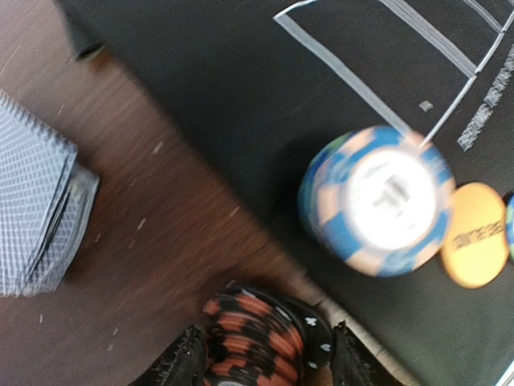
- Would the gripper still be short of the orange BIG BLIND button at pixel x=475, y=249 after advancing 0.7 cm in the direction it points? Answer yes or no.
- Yes.
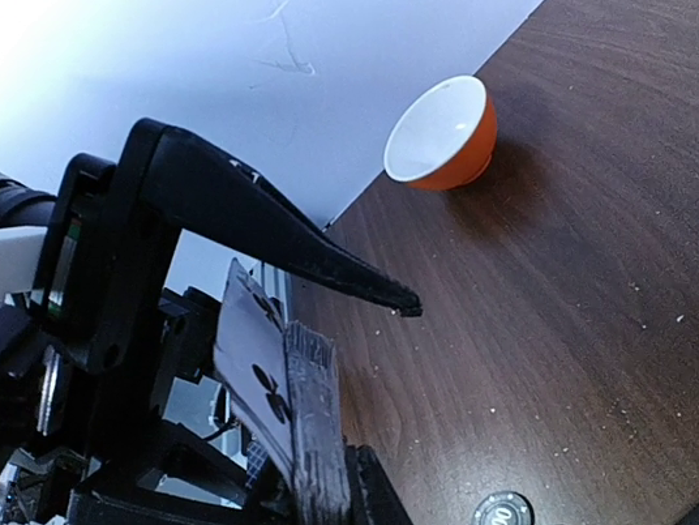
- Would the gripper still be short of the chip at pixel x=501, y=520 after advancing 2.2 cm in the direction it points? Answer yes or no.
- Yes.
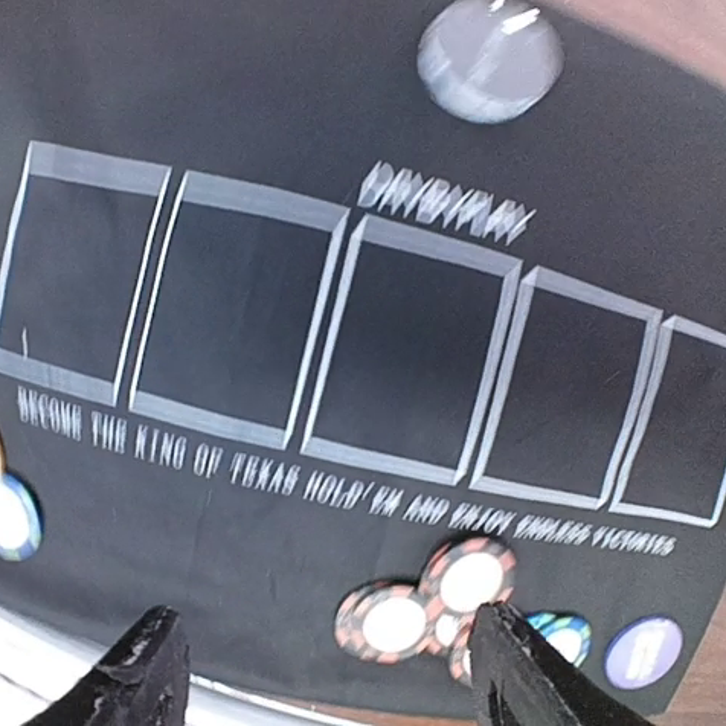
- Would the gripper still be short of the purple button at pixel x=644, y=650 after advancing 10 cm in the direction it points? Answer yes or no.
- No.
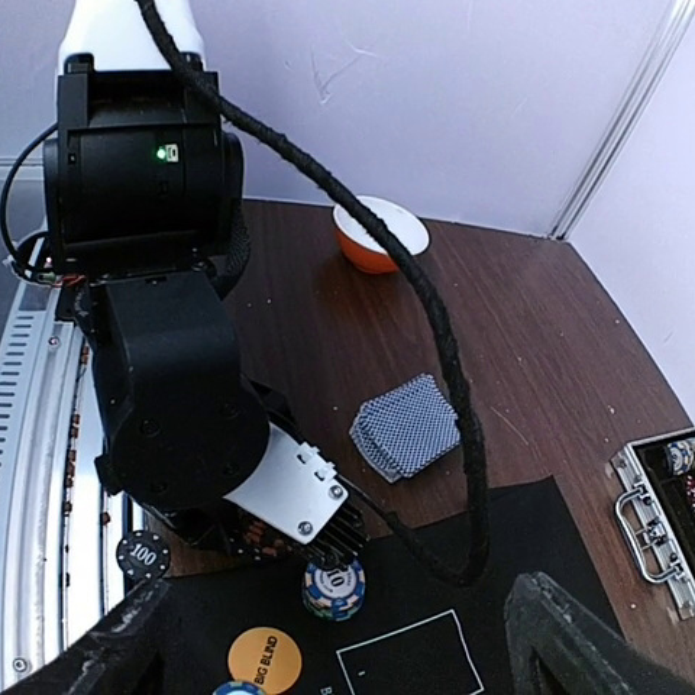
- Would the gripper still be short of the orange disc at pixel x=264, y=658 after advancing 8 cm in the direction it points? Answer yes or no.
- Yes.
